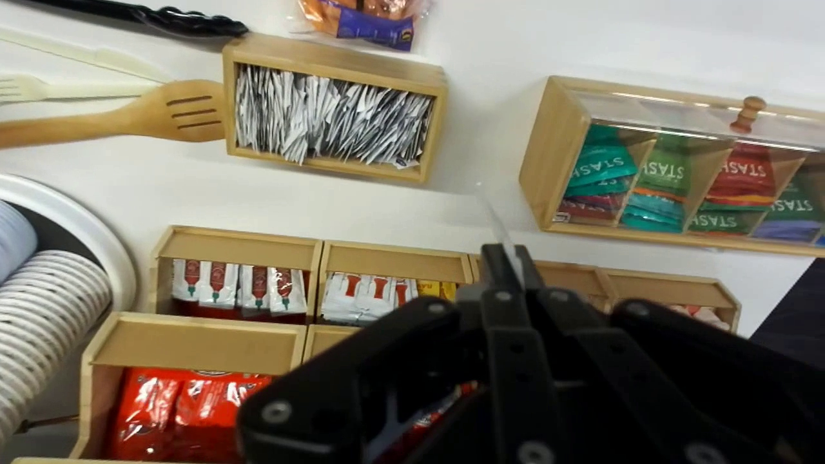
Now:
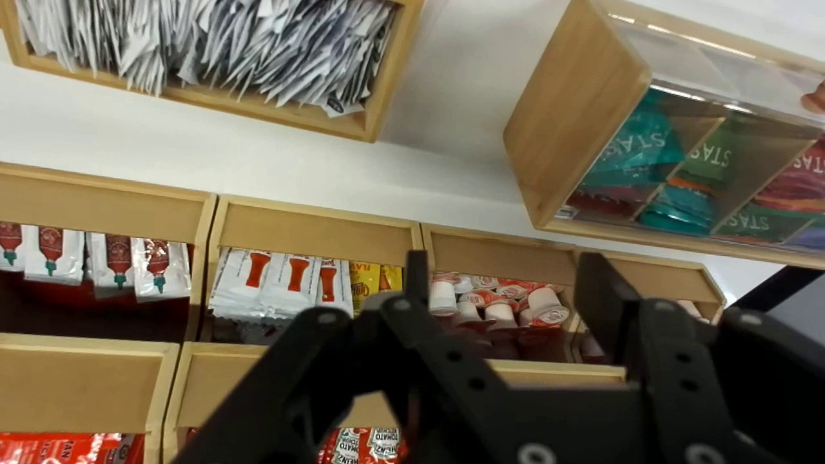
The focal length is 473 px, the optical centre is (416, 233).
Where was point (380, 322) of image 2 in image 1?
on the gripper
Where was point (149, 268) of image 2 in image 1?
[279, 291]
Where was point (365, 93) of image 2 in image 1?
[419, 152]
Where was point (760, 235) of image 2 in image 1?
[728, 230]
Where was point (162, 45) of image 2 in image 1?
[307, 133]
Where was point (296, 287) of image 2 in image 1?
[380, 296]
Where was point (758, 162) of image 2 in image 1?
[702, 171]
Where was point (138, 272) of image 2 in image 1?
[272, 295]
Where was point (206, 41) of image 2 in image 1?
[329, 129]
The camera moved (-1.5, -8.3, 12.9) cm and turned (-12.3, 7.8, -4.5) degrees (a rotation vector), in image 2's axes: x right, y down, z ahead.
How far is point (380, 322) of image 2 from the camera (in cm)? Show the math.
In image 1: it moves with the camera, so can't triangulate
Depth ≈ 12.0 cm
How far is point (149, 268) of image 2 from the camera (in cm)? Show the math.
In image 1: (279, 291)
Lens distortion: small
Without the rotation = (279, 291) rotated by (12.3, -7.8, 4.5) degrees = (206, 175)
Parallax in y = 175 − 268 = -93 px
Pixels from centre = 175 − 233 = -58 px
Depth = (focal length × move down − pixels from centre × move ahead) / parallax = (473 × (-8.3) − (-58) × 12.9) / (-93) = (-3925.9 − (-748.2)) / (-93) = -3177.7 / (-93) = 34.2 cm
